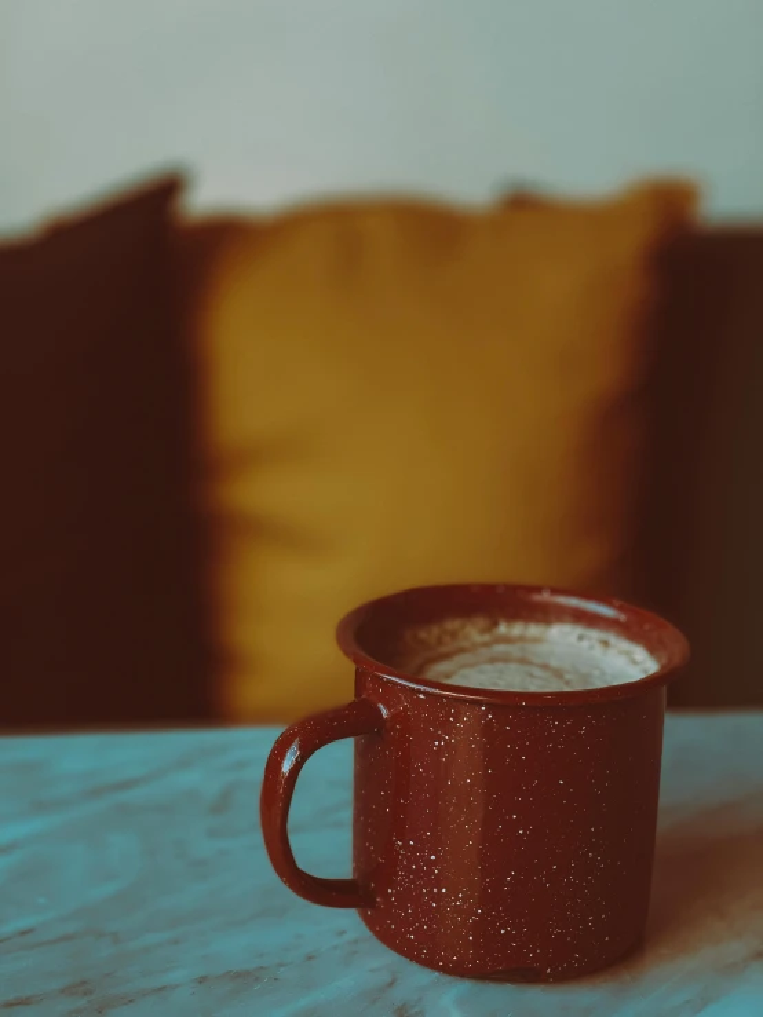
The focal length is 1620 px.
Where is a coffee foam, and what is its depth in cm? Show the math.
Position in the image: (521, 654)
Endpoints: (400, 648), (659, 665)
Span in the image = √((659 - 400)² + (665 - 648)²) = 260 px
Real span ≈ 7.0 cm
Distance = focal length × real span / span in the image = 1620 × 7.0 / 260 = 43.6 cm
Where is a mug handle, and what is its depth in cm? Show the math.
Position in the image: (283, 798)
Endpoints: (302, 895), (318, 713)
Span in the image = √((318 - 302)² + (895 - 713)²) = 183 px
Real span ≈ 4.3 cm
Distance = focal length × real span / span in the image = 1620 × 4.3 / 183 = 38.1 cm
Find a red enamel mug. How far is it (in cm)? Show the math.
Position in the image: (492, 796)
Endpoints: (401, 593), (570, 977)
Span in the image = √((570 - 401)² + (977 - 593)²) = 420 px
Real span ≈ 10.0 cm
Distance = focal length × real span / span in the image = 1620 × 10.0 / 420 = 38.6 cm
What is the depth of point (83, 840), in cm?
46.7
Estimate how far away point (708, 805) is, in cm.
49.5
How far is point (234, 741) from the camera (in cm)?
53.6
